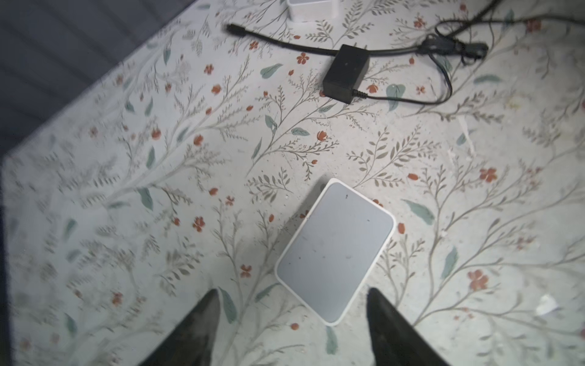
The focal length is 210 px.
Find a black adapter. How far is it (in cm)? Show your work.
Location: (344, 77)
Endpoints: (331, 65), (361, 80)
Size in the image = sqrt((361 - 331)^2 + (80 - 65)^2) = 34 px
True size ≈ 3.8 cm
Distance from the camera = focal length * true size / size in the image = 210 * 3.8 / 34 = 23.5 cm
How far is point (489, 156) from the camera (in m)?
0.193
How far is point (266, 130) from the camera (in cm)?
25.7
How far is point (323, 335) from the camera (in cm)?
18.8
